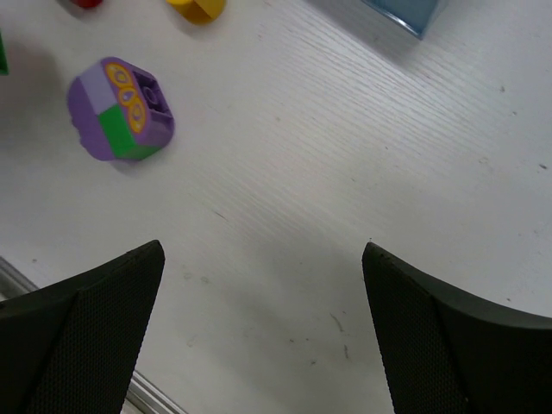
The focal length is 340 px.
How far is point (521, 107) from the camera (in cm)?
19.9
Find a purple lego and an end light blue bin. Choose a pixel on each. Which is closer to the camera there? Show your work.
Purple lego: pixel (123, 121), depth ≈ 22.7 cm
End light blue bin: pixel (415, 15), depth ≈ 19.1 cm
Compare the depths: 19.1 < 22.7
Closer to the camera: end light blue bin
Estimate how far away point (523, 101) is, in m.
0.199
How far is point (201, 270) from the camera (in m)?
0.261
